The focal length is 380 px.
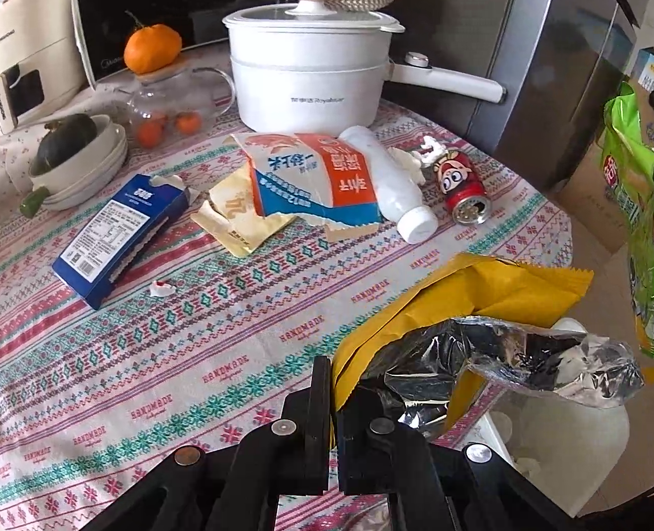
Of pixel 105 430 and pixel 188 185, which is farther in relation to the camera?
pixel 188 185

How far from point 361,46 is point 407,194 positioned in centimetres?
19.1

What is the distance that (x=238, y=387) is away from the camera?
222 mm

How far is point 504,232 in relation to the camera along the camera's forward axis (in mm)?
340

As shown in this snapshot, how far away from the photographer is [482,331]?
0.088 m

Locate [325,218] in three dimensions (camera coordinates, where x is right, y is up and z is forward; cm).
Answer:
(-0.1, 4.3, 29.0)

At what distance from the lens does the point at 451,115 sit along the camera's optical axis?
0.563m

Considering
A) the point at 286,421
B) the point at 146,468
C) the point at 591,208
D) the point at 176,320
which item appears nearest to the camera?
the point at 286,421

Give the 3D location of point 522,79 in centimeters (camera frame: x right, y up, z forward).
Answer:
(32.5, 32.3, 38.6)

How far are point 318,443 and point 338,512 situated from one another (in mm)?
171

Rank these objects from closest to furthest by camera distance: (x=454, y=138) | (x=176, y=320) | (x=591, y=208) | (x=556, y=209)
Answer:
1. (x=176, y=320)
2. (x=556, y=209)
3. (x=454, y=138)
4. (x=591, y=208)

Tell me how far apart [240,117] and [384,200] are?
0.306 m

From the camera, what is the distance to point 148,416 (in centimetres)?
19.8

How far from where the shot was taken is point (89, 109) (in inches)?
14.26

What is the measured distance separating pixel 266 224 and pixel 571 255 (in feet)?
1.247

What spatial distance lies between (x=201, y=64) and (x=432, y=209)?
38.2 centimetres

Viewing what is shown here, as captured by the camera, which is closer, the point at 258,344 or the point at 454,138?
the point at 258,344

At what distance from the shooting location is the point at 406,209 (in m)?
0.299

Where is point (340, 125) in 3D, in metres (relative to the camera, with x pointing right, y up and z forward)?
(0.018, 0.189, 0.395)

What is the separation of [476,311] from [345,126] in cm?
37.1

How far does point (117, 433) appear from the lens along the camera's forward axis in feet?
0.604

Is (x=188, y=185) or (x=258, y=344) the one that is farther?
(x=188, y=185)

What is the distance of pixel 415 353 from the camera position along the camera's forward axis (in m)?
0.095
